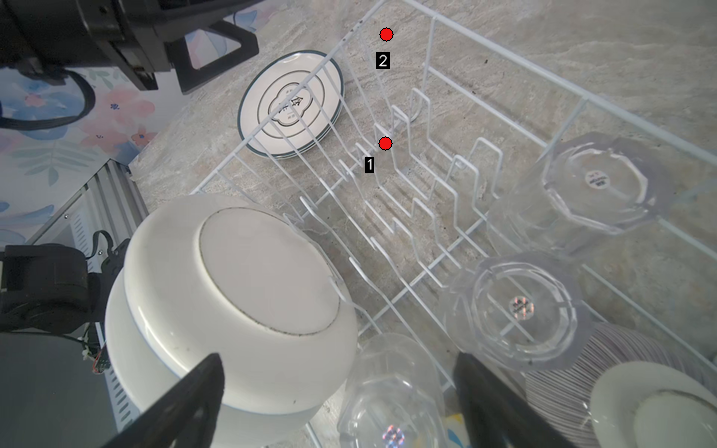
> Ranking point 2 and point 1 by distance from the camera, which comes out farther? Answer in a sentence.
I think point 2.
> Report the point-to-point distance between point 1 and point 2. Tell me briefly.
Looks like 0.186 metres.
